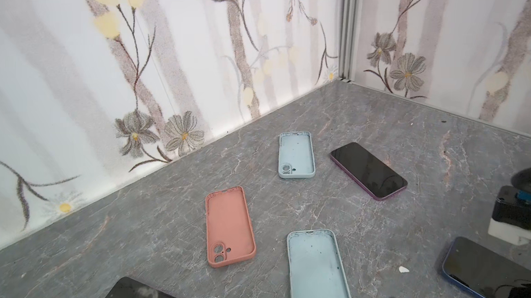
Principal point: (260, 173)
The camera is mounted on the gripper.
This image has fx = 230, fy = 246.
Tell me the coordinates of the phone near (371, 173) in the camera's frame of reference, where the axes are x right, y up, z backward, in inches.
7.6, 0.0, -17.5
